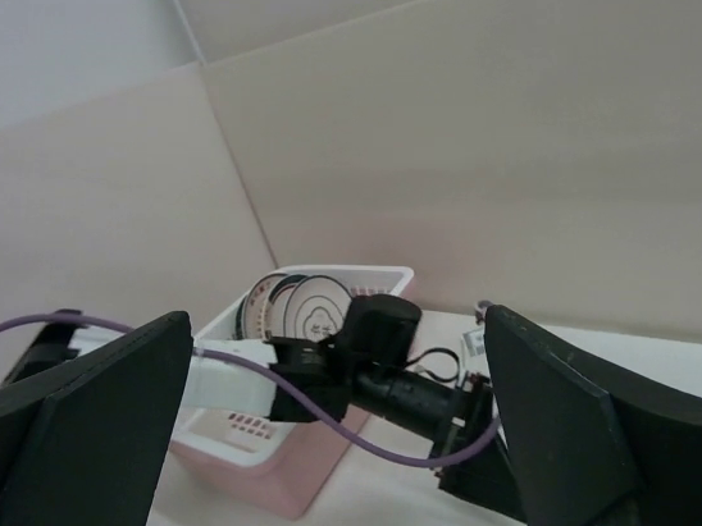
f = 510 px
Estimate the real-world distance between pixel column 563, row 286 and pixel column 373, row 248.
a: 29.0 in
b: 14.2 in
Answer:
b: 14.2 in
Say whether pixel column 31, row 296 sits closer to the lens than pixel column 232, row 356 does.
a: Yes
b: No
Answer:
b: No
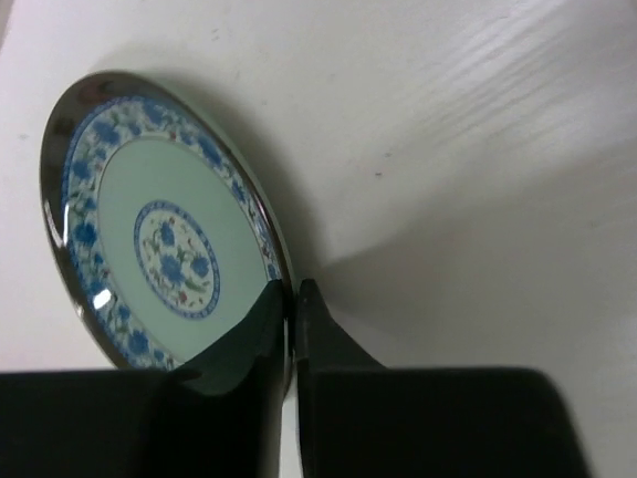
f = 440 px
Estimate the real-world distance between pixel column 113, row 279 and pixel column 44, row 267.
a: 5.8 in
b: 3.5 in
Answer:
b: 3.5 in
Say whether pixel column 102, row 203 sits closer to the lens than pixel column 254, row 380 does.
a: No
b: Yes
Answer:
a: No
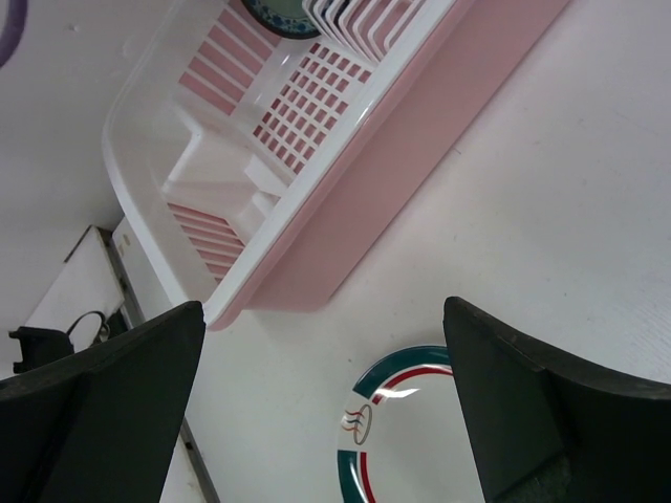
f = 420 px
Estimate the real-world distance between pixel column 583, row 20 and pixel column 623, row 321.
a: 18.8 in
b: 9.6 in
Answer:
b: 9.6 in
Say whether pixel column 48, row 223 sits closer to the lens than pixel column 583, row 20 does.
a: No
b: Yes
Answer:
a: No
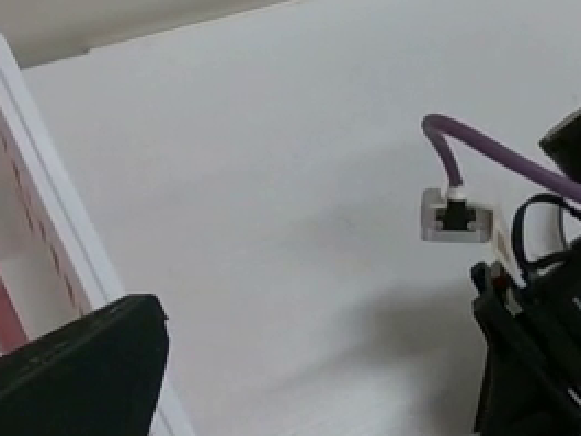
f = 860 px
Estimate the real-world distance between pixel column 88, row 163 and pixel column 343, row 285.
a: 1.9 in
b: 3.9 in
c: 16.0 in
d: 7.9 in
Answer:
d: 7.9 in
